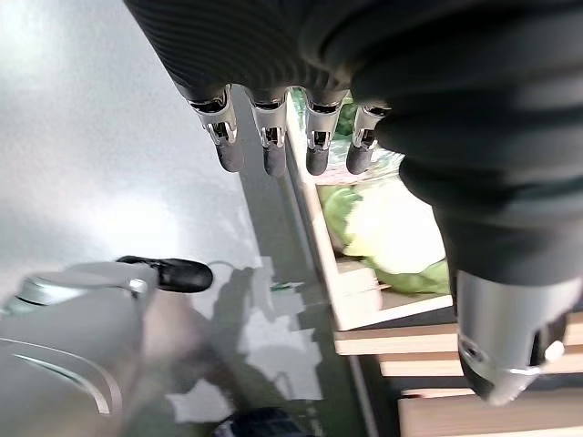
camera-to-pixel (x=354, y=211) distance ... 10 in
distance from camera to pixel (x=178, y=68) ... 3 in
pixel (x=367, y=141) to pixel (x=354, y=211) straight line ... 4 in
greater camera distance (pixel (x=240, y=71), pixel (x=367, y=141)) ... pixel (x=367, y=141)
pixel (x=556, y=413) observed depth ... 10 in
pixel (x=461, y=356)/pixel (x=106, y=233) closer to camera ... pixel (x=461, y=356)
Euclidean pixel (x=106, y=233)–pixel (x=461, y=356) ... 28 in
